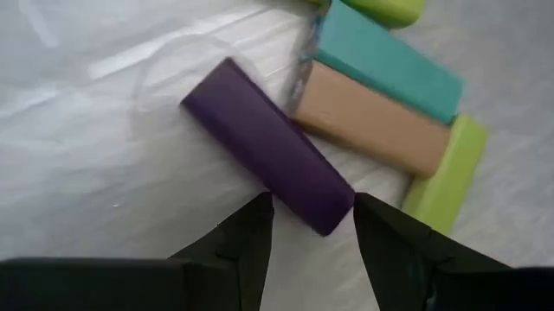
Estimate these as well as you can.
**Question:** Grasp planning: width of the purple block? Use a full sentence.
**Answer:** The purple block is approximately 2.2cm in width.

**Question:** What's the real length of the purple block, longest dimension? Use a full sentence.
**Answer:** The longest measurement of the purple block is around 7.3cm.

